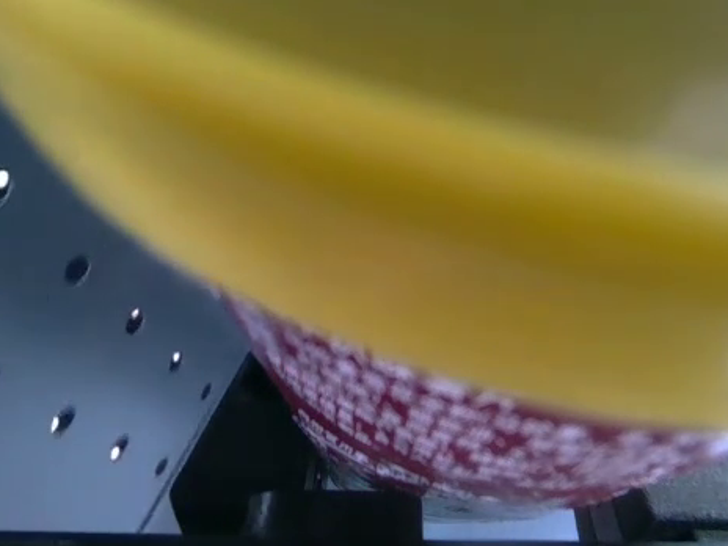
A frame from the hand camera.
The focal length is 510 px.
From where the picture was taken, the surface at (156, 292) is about 12.9 cm away.
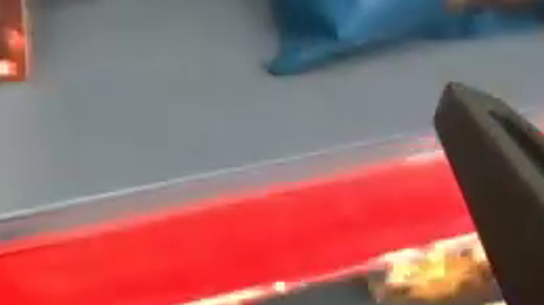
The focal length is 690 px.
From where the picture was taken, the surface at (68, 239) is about 21.5 cm away.
